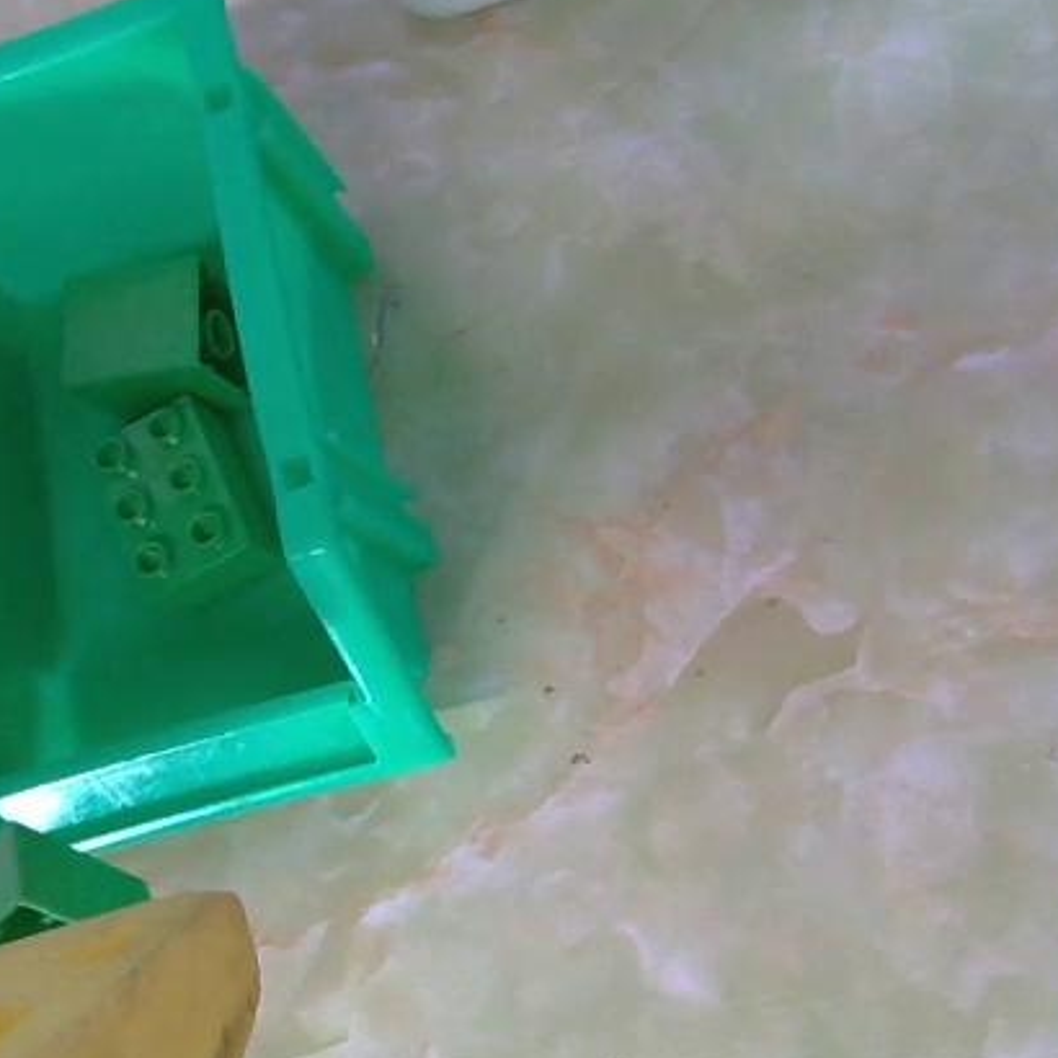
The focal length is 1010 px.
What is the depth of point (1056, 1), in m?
0.277
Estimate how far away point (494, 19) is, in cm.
30.3
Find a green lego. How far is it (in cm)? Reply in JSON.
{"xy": [192, 525], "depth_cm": 25.4}
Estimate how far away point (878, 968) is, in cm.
23.2
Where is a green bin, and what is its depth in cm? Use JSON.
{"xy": [3, 677], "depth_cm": 25.0}
